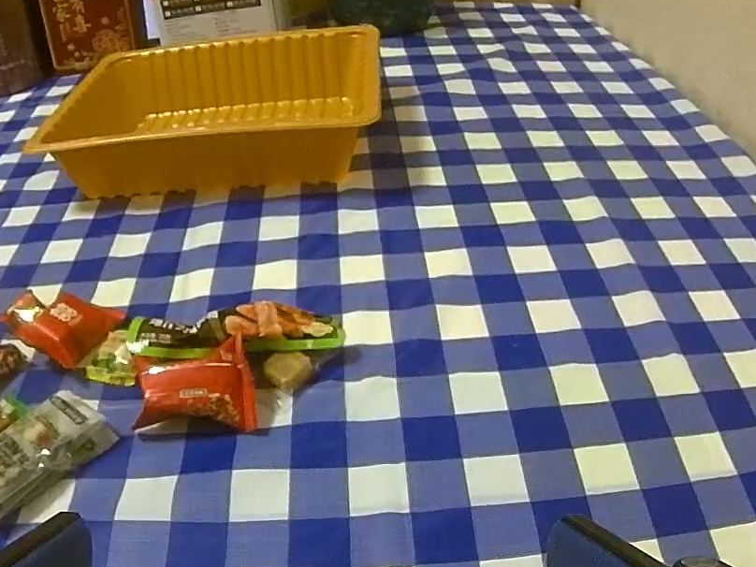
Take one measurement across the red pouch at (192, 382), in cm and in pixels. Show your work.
Physical size ≈ 5.7 cm
Edges: (139, 382), (252, 383)
Size in the image = √((252 - 139)² + (383 - 382)²) = 113 px
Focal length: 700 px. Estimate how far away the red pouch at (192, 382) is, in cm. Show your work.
Distance = focal length · physical size / size in the image = 700 · 5.7 / 113 = 35.3 cm
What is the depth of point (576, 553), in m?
0.112
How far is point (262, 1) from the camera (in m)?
0.691
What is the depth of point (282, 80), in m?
0.636
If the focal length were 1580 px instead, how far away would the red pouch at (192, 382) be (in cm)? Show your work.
Distance = focal length · physical size / size in the image = 1580 · 5.7 / 113 = 79.7 cm
